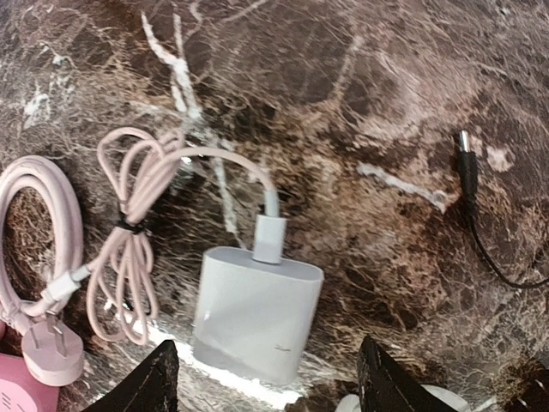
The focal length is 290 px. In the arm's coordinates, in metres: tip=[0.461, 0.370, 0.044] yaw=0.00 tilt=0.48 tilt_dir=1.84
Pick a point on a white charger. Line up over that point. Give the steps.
White charger: at (258, 296)
Going straight down, the gripper lands at: (267, 355)
Error right in the picture ≈ -0.003 m
Error up in the picture ≈ 0.023 m
Picture right, in the arm's axes = (cos(yaw), sin(yaw)) = (cos(0.00), sin(0.00)) = (1.000, 0.000)
Picture up, in the arm's axes = (-sin(yaw), cos(yaw)) = (0.000, 1.000)
Move = error right × picture right + error up × picture up = -0.003 × (1.000, 0.000) + 0.023 × (0.000, 1.000) = (-0.003, 0.023) m
New position = tip + move = (0.461, 0.370) + (-0.003, 0.023) = (0.458, 0.393) m
Distance to move = √((-0.003)² + 0.023²) = 0.023 m
Already lined up (within 0.02 m)? 0.023 ≥ 0.02, so no
